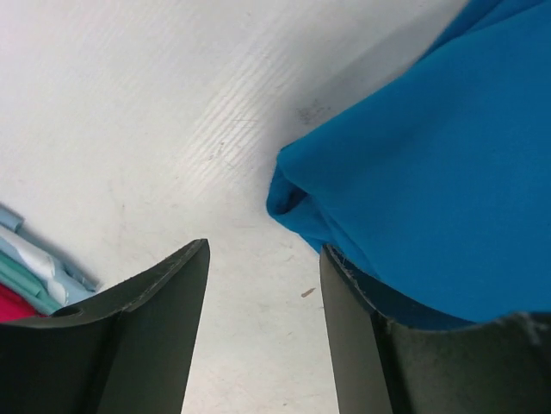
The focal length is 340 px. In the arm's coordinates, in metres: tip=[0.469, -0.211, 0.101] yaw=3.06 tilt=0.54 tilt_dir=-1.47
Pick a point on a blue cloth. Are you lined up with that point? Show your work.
Blue cloth: pixel (425, 181)
Where the gripper would land: (280, 195)
Offset right in the image ~ 0.086 m
Offset up in the image ~ 0.015 m
Image right, in the arm's axes = (cos(yaw), sin(yaw)) = (cos(3.06), sin(3.06)) = (-0.997, 0.082)
Image up, in the arm's axes = (-sin(yaw), cos(yaw)) = (-0.082, -0.997)
Move = offset right * image right + offset up * image up = 0.086 * (-0.997, 0.082) + 0.015 * (-0.082, -0.997) = (-0.087, -0.008) m
Goal = tip + move = (0.469, -0.211) + (-0.087, -0.008) = (0.382, -0.219) m
Length of the move = sqrt((-0.087)**2 + (-0.008)**2) = 0.087 m
Lined up (within 0.02 m)? 0.087 >= 0.02, so no
